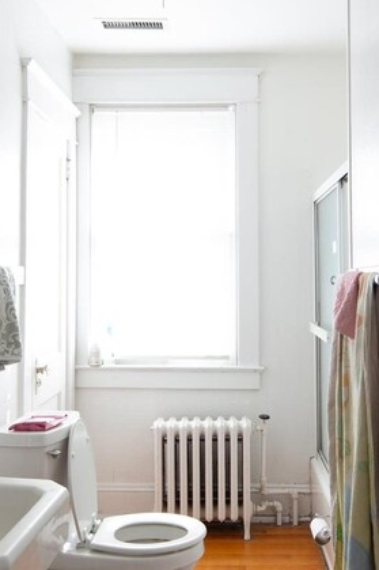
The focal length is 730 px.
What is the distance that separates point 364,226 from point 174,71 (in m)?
2.27

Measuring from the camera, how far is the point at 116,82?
4106 mm

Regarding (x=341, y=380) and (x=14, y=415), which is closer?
(x=341, y=380)

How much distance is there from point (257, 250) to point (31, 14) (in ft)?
5.48

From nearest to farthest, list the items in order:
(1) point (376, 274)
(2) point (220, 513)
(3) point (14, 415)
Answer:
(1) point (376, 274)
(3) point (14, 415)
(2) point (220, 513)

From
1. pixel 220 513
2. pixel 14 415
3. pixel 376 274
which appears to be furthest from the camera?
pixel 220 513

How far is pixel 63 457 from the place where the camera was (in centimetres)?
272

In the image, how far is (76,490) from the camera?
9.07ft

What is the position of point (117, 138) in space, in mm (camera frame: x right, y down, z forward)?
(-402, -830, 4145)

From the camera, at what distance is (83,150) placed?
4.14 meters

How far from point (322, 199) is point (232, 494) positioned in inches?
62.6

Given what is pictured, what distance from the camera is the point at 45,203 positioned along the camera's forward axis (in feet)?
11.7

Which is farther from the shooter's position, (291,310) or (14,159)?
(291,310)

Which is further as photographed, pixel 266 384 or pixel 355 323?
pixel 266 384

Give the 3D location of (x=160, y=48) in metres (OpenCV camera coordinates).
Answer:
(-0.15, -1.29, 3.99)

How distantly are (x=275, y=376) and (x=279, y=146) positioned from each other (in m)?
1.28

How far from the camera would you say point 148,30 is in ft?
11.9

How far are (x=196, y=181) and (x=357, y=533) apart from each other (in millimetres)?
2855

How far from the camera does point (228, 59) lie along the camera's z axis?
407 centimetres

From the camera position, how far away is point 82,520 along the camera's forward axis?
2.80 meters

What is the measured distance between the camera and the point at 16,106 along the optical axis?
3093 millimetres

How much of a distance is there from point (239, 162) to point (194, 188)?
29 cm

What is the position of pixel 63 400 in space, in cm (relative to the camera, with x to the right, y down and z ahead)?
(-65, 60, 389)
